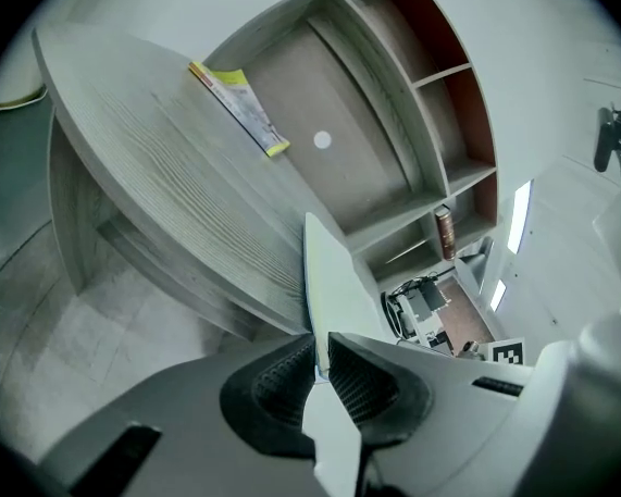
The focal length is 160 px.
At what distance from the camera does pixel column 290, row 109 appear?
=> Approximately 380mm
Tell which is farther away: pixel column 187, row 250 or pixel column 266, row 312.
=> Pixel column 266, row 312
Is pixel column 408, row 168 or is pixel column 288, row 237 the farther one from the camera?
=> Pixel column 408, row 168
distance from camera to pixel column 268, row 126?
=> Approximately 368mm
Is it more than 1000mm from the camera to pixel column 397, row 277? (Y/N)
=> N
